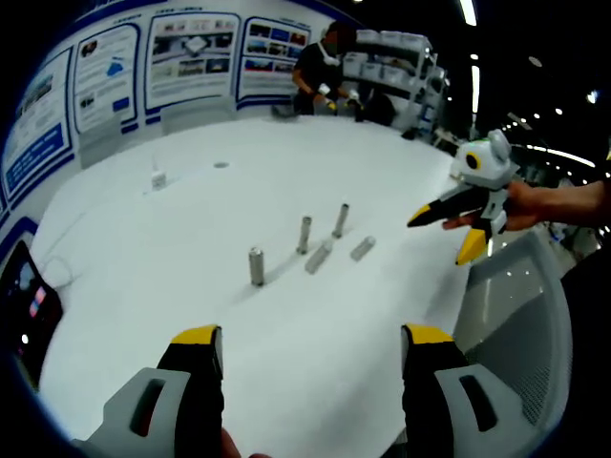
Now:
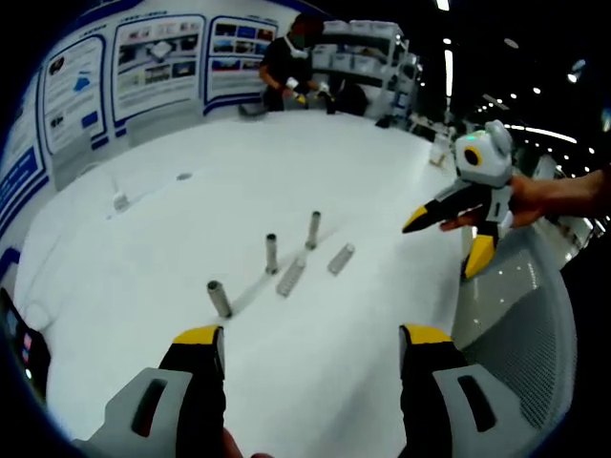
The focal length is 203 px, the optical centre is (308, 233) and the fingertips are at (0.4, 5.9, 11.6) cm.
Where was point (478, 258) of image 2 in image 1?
[470, 248]
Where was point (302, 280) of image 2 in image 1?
[327, 263]
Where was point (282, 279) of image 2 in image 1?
[310, 259]
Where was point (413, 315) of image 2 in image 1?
[424, 305]
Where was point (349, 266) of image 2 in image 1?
[370, 256]
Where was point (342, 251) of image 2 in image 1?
[363, 242]
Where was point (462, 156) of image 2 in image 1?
[464, 160]
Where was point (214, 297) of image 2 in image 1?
[253, 261]
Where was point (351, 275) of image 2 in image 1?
[372, 264]
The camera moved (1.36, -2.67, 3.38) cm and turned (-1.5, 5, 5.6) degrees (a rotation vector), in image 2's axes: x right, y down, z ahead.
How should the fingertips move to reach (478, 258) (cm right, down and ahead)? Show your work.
Same point in image 1: (470, 248)
Lens distortion: too large to triangulate
Depth by eye ≈ 14.3 cm
Right of the camera ≈ 16.3 cm
Down from the camera ≈ 2.3 cm
From the fingertips = (right, down, depth) - fingertips = (16.3, 2.3, 14.3) - (0.4, 5.9, 11.6) = (15.9, -3.6, 2.7) cm
Between the fingers? no
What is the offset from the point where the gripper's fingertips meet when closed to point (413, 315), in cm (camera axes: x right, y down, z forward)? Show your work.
Same point in image 1: (424, 305)
Lens distortion: too large to triangulate
Depth by eye ≈ 21.7 cm
Right of the camera ≈ 13.2 cm
Down from the camera ≈ 10.3 cm
From the fingertips = (right, down, depth) - fingertips = (13.2, 10.3, 21.7) - (0.4, 5.9, 11.6) = (12.8, 4.4, 10.1) cm
Between the fingers? no
